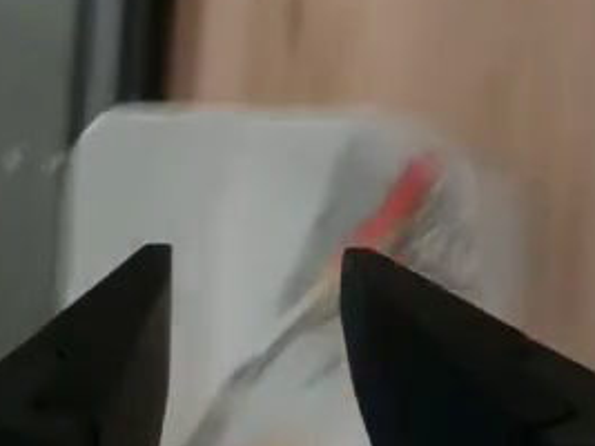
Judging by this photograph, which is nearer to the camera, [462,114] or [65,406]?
[65,406]

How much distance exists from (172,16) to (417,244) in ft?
0.52

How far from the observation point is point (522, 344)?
78mm

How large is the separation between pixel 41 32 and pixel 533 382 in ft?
5.81

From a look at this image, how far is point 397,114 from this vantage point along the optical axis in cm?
26.7

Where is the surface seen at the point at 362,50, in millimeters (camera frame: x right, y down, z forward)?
(24, -67, 279)

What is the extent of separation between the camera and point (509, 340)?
0.08 m

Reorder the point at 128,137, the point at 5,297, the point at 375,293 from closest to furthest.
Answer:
the point at 375,293 → the point at 128,137 → the point at 5,297

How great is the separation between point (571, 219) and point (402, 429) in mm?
174

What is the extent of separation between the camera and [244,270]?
30.8 centimetres

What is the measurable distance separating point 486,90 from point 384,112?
3.9cm

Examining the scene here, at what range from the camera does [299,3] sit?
29.2 cm

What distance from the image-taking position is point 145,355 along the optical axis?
0.261 feet

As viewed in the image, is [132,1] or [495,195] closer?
[495,195]

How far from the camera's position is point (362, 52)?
279 mm

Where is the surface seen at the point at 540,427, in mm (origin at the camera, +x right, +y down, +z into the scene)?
(19, 16, 63)

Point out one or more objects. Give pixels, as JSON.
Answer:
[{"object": "tray", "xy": [244, 201]}]

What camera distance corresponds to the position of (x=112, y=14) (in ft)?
1.09
